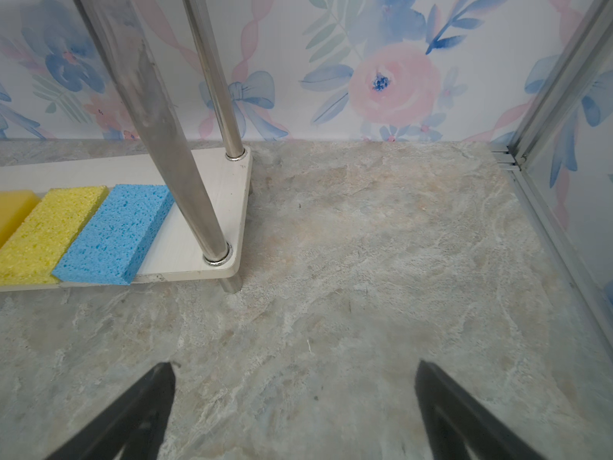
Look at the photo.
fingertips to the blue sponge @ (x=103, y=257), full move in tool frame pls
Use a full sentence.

Measured from the fingertips in the gripper's own frame, the blue sponge @ (x=103, y=257) lies 0.187 m to the left, 0.051 m down and 0.158 m forward.

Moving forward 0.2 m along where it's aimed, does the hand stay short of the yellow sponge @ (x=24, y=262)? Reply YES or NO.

NO.

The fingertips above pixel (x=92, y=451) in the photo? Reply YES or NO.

YES.

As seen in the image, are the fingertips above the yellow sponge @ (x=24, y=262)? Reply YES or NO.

NO.

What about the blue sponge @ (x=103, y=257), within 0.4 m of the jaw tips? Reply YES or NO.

YES.

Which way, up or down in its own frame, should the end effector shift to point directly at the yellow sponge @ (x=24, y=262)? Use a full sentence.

In the gripper's frame, pointing straight at the yellow sponge @ (x=24, y=262) requires the gripper to move down.

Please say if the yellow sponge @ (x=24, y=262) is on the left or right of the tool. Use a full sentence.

Relative to the end effector, the yellow sponge @ (x=24, y=262) falls on the left.

